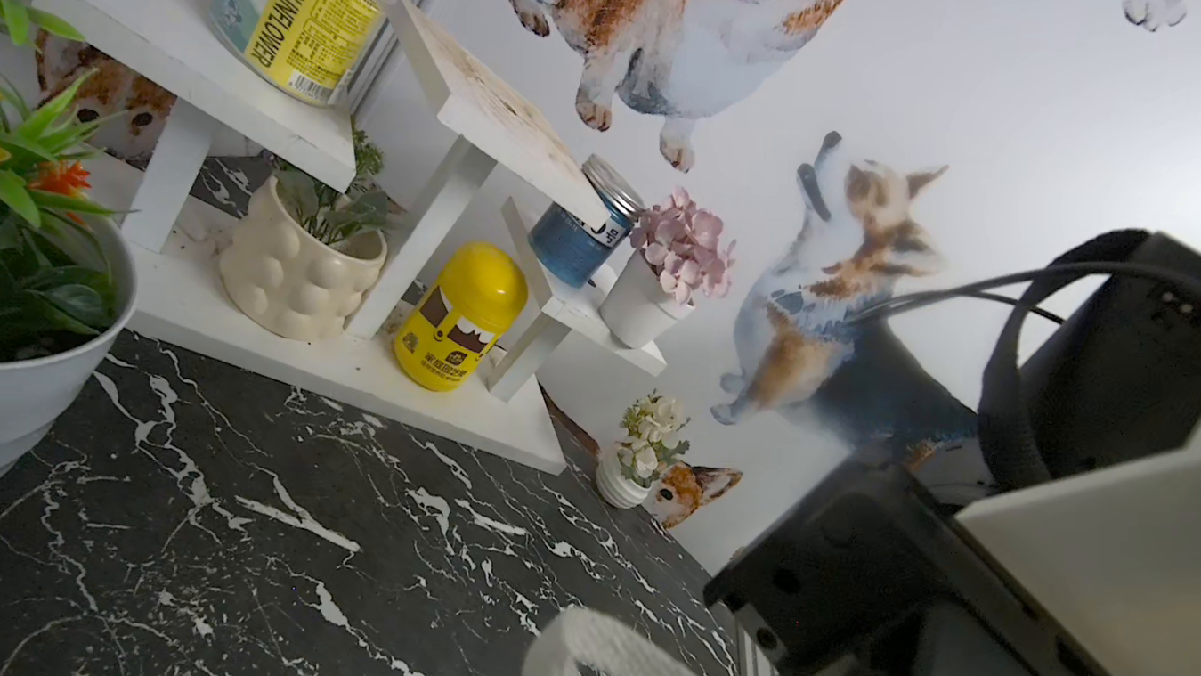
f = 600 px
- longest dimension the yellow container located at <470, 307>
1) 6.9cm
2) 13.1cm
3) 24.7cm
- 2) 13.1cm
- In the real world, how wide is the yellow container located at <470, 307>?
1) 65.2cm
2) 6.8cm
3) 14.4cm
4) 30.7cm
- 2) 6.8cm
